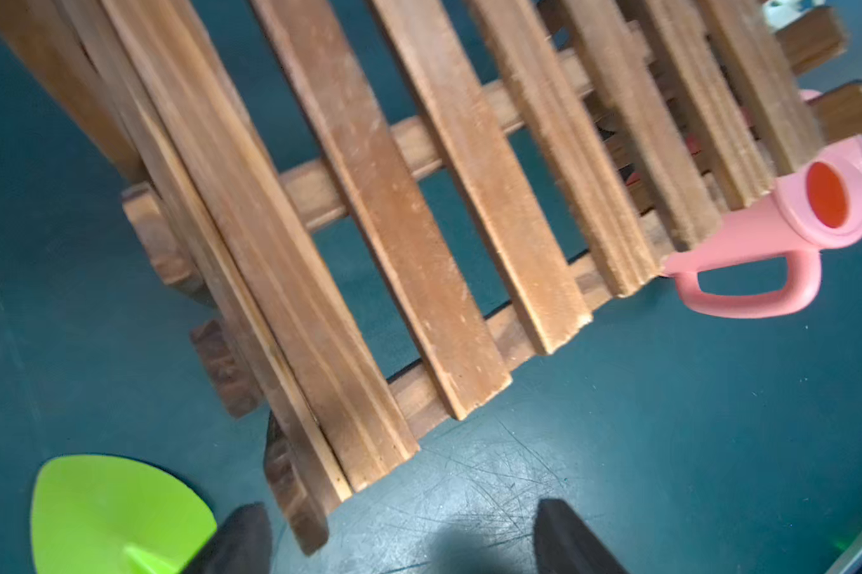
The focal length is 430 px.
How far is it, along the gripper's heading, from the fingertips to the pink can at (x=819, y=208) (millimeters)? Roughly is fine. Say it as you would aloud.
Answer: One hundred eighty-five millimetres
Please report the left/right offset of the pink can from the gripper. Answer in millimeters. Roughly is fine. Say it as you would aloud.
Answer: Right: two hundred fifty-seven millimetres
